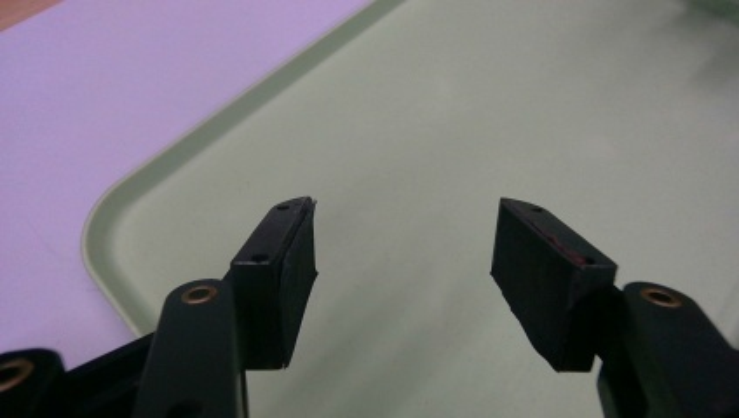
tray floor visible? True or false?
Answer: true
